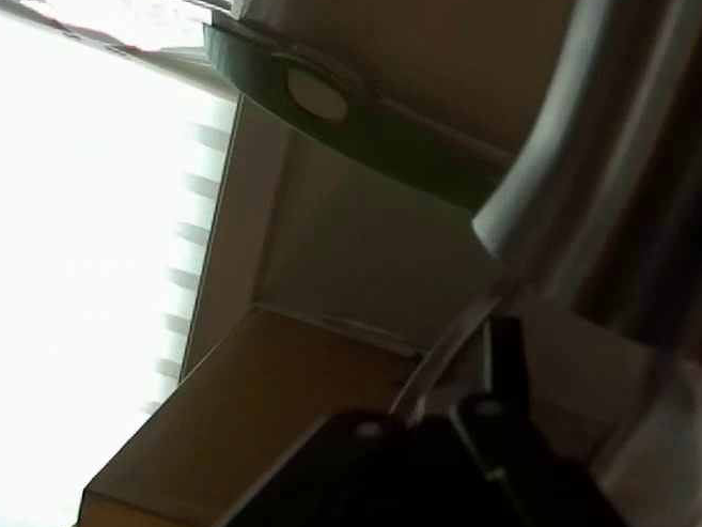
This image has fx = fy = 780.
Operator: Does the spot at pixel (110, 12) appear deeper in the image than the spot at pixel (60, 351)? Yes or no?
Robot: no
Operator: Does the spot at pixel (204, 195) appear deeper in the image than the spot at pixel (167, 411)? Yes or no?
Robot: yes
Operator: Does the spot at pixel (120, 382) appear deeper in the image than the spot at pixel (283, 261)? Yes or no?
Robot: yes
